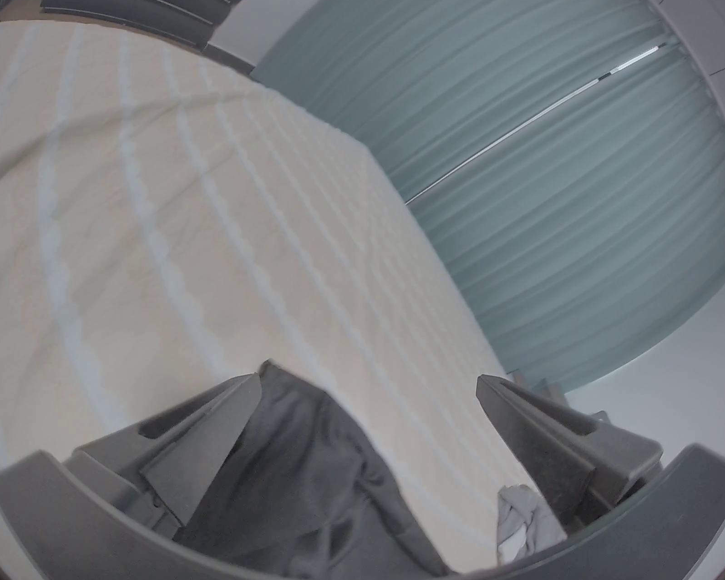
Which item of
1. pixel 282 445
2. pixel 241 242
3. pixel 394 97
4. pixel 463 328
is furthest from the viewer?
pixel 394 97

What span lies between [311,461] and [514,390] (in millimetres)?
146

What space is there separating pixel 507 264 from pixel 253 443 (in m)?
1.37

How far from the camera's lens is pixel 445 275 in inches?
36.48

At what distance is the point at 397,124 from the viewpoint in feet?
3.67

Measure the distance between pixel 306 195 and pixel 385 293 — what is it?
0.676 ft

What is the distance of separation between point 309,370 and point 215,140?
0.28 m

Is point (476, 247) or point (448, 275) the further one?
point (476, 247)

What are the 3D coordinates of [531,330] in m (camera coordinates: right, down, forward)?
(1.016, 0.265, 1.238)

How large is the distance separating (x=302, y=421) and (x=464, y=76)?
155.2cm

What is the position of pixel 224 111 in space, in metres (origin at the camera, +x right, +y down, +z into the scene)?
(-0.206, -0.257, 0.256)

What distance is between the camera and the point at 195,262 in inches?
6.31

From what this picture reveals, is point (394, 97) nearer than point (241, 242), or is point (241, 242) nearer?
point (241, 242)

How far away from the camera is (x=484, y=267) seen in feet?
4.01

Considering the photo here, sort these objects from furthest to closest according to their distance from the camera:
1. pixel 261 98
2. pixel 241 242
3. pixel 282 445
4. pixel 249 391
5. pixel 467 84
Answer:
pixel 467 84 → pixel 261 98 → pixel 241 242 → pixel 282 445 → pixel 249 391

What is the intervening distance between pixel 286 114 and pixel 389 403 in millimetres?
589

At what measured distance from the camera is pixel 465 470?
33.1cm

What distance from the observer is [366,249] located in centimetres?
42.3

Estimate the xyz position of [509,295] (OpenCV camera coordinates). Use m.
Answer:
(0.843, 0.043, 1.219)

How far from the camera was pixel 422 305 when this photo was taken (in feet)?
1.73

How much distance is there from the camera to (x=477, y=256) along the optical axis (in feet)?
3.99

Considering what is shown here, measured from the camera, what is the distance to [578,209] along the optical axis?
0.93m

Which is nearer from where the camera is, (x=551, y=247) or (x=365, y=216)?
(x=365, y=216)
